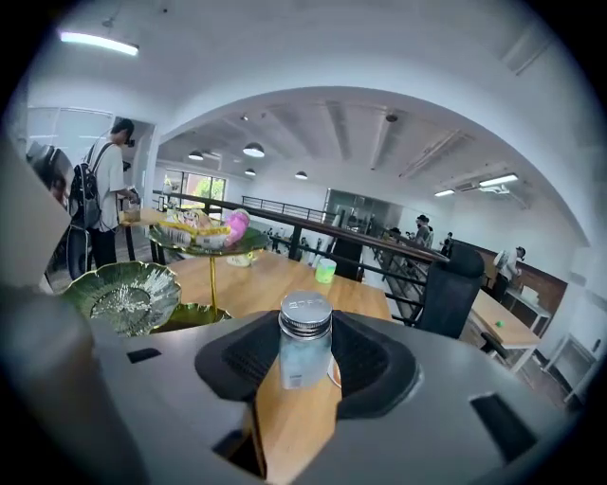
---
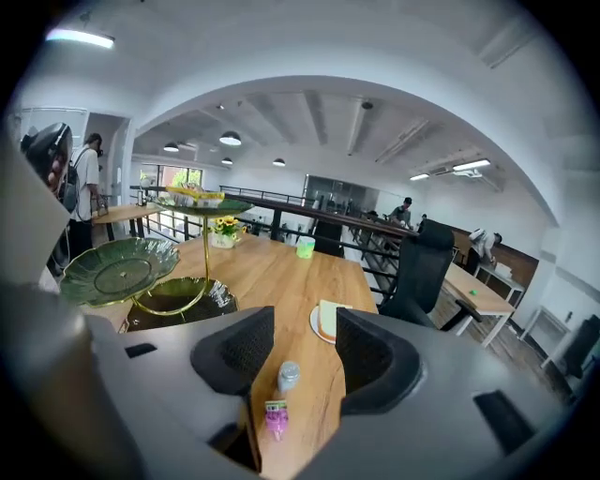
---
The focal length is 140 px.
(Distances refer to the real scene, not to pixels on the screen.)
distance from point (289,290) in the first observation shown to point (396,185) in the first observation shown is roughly 6892 millimeters
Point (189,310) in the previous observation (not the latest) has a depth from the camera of 278 millimeters.
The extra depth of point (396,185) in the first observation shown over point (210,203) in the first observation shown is 3932 millimeters.
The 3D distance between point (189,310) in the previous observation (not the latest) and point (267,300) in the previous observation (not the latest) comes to 279 millimeters.
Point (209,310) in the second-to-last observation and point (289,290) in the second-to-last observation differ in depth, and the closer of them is point (209,310) in the second-to-last observation.
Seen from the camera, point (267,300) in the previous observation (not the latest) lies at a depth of 511 millimeters.
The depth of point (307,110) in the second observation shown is 3283 millimeters.
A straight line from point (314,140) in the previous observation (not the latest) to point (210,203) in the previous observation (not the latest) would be 4822 millimeters long.
